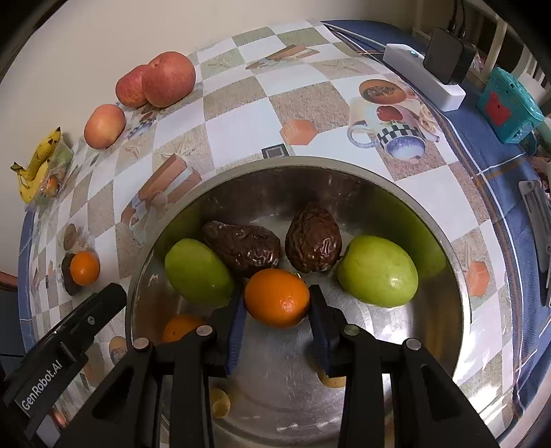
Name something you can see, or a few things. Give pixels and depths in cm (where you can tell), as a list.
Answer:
- white power strip (424, 75)
- steel bowl (458, 282)
- larger green fruit (377, 271): 9.7 cm
- orange (277, 298): 9.8 cm
- teal box (506, 105)

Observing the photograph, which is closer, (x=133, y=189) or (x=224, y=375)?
(x=224, y=375)

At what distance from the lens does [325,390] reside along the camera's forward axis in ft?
0.38

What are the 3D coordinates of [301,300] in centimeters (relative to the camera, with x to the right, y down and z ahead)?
(1.3, 3.1, 10.0)

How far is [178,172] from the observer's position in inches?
6.82

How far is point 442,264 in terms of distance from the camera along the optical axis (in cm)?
9.6

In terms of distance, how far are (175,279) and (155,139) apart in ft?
0.56

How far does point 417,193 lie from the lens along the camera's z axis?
0.445 ft

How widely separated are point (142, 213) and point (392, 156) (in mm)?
230

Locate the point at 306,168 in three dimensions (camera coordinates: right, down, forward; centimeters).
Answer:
(2.0, -4.2, 12.4)

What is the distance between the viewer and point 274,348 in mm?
129

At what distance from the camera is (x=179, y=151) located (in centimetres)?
17.8

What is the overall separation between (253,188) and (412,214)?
10.2 centimetres

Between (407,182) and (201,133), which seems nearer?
(407,182)

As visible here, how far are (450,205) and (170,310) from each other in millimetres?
238

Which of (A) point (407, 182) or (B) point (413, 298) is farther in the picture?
(A) point (407, 182)

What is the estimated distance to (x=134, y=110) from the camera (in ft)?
0.81

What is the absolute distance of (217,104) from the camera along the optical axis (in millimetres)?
186
